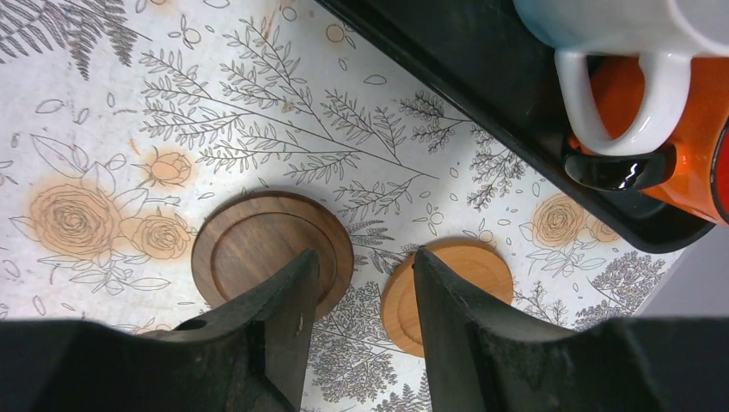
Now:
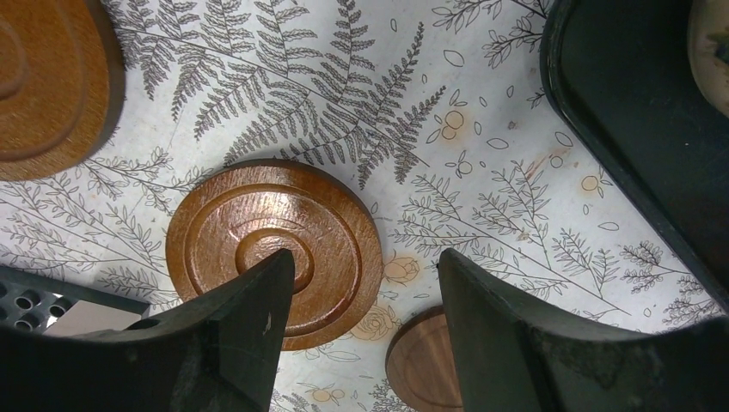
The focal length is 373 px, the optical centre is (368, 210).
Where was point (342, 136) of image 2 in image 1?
[36, 17]
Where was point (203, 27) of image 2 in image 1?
out of view
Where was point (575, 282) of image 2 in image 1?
[366, 151]
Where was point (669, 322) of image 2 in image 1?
[479, 179]
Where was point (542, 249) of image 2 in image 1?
[314, 118]
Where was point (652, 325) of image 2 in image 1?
[464, 187]
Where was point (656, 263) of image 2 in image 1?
[440, 114]
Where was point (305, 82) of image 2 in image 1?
out of view
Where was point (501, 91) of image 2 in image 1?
out of view
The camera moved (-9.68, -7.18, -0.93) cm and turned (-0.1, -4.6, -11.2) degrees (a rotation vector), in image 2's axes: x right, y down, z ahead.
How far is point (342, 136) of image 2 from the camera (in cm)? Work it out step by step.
In image 1: (36, 17)
Lens distortion: small
With the camera's turn undone = (36, 17) rotated by (0.1, 4.6, 11.2) degrees = (126, -27)
Shift in x = 126 - 342 = -216 px
Pixels from centre = 126 - 368 = -242 px
Depth = (focal length × move right - pixels from centre × move ahead) / shift = (373 × (-9.68) - (-242) × (-0.93)) / (-216) = (-3610.64 - 225.06) / (-216) = -3835.7 / (-216) = 17.8 cm
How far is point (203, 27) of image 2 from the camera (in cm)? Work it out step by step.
In image 1: out of view, so can't triangulate
Depth ≈ 15.5 cm
